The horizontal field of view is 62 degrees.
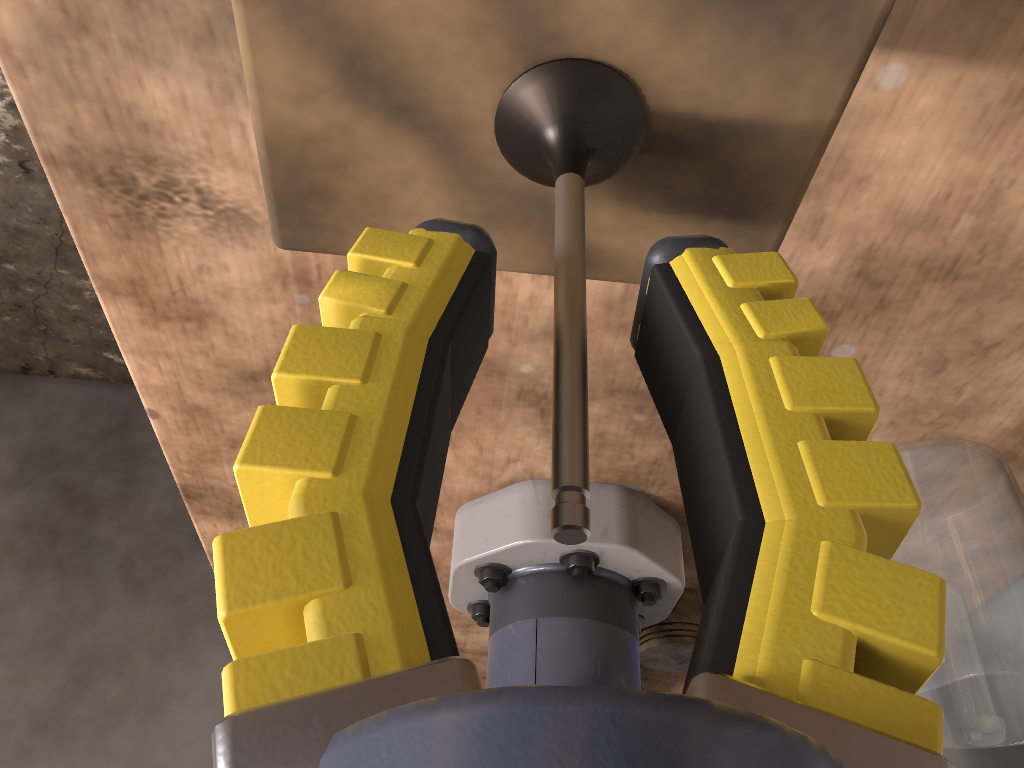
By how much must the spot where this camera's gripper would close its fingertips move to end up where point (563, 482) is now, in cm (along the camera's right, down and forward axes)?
(-0.1, 1.7, -1.3)

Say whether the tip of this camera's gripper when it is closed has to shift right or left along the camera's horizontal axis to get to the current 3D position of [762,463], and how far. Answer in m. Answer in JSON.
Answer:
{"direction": "right", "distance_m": 0.020}

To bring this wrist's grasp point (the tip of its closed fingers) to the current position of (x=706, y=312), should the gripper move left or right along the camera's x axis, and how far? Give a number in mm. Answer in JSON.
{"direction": "right", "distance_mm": 18}

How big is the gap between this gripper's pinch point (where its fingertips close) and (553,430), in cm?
1.3

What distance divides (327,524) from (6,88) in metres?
1.576

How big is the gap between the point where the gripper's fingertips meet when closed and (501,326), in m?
0.317

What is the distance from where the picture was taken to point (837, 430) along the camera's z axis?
0.102 meters

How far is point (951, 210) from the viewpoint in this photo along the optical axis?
0.366 metres

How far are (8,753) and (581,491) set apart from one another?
1.758m

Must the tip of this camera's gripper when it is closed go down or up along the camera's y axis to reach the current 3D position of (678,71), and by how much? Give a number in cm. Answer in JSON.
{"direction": "up", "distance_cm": 5.0}

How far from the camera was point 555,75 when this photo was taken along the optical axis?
14.7 cm

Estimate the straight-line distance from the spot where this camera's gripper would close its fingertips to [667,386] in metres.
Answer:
0.015

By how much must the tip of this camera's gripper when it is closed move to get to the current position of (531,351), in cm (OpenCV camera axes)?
(0.2, -1.2, 33.0)

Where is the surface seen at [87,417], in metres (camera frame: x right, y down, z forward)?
(-0.955, 0.075, 1.914)

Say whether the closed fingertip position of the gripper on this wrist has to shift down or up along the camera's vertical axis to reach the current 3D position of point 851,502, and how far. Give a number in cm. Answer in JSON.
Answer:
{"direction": "down", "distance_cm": 1.7}

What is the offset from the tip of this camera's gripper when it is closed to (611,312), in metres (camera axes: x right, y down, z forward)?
(0.042, -0.031, 0.304)

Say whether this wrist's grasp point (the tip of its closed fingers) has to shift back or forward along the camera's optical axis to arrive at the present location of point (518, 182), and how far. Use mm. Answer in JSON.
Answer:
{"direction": "forward", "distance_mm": 47}

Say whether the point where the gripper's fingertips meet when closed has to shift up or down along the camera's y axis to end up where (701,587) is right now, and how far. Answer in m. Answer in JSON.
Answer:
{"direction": "down", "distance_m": 0.030}

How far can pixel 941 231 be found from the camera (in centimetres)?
37.6

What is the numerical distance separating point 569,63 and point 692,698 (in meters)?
0.116
